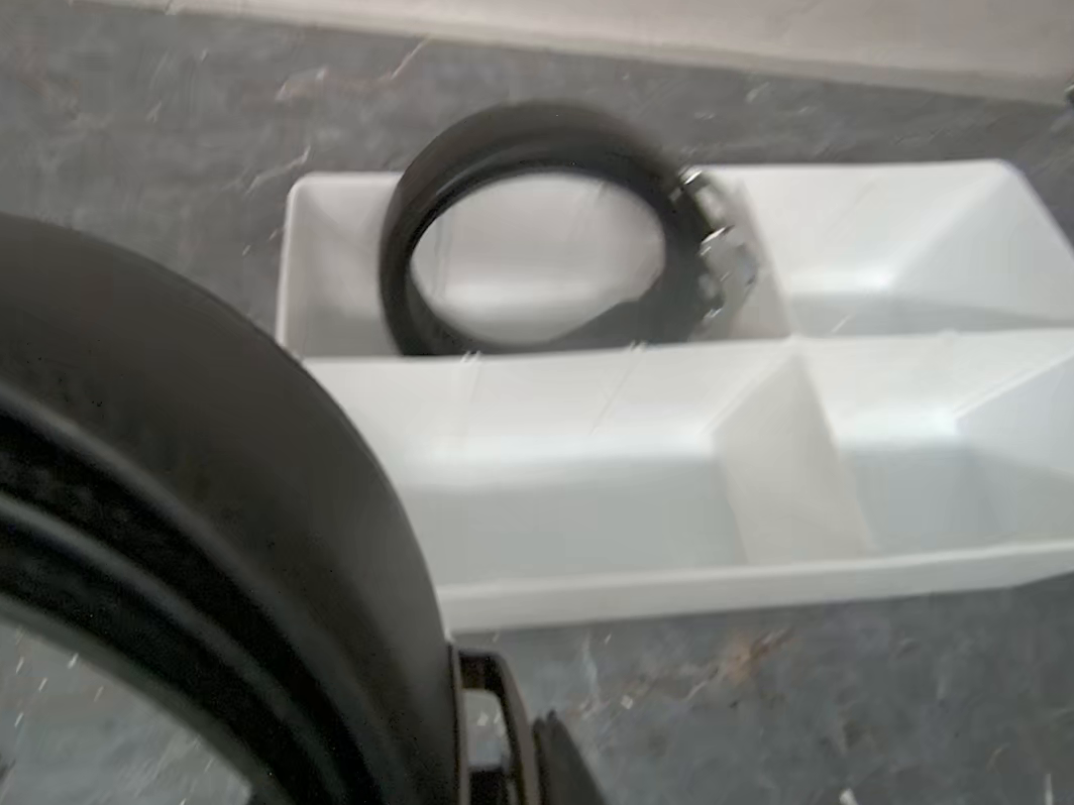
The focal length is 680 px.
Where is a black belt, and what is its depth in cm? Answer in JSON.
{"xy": [539, 137], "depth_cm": 25.5}
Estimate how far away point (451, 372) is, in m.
0.261
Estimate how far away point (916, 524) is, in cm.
30.9
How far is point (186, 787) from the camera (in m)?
0.242
